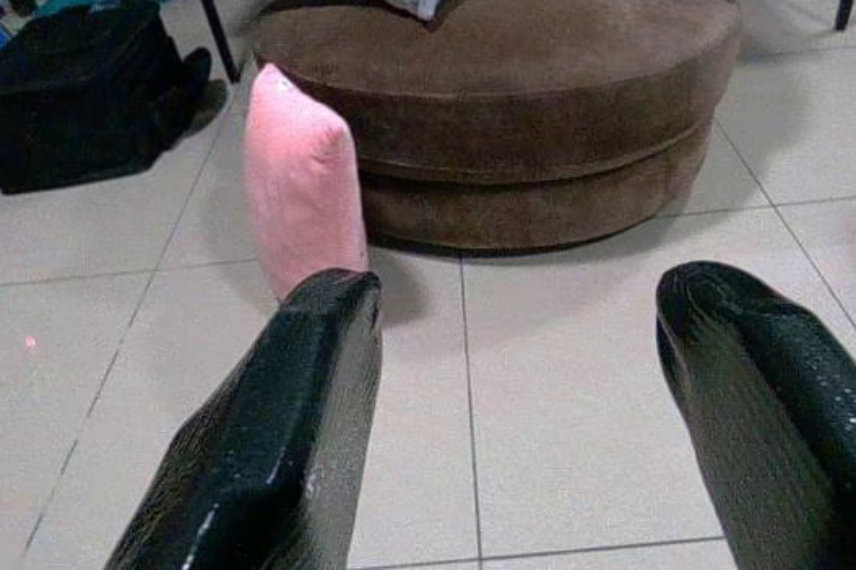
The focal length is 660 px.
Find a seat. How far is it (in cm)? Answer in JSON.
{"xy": [538, 117], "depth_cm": 88.2}
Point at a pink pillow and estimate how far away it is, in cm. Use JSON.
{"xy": [299, 151], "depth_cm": 82.3}
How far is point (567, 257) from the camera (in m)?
1.08
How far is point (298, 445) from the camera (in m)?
0.06
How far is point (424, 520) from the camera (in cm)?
78.2
